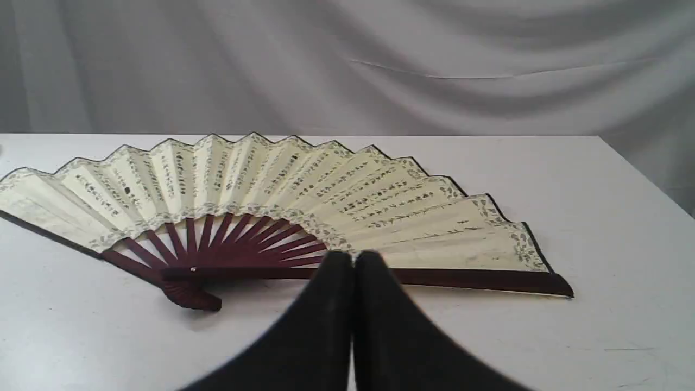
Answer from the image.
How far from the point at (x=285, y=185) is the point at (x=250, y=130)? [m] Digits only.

0.97

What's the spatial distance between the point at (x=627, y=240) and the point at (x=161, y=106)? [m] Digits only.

1.30

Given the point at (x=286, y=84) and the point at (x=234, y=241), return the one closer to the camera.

point at (x=234, y=241)

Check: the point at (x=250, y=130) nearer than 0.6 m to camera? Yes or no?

no

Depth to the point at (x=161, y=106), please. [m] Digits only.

1.46

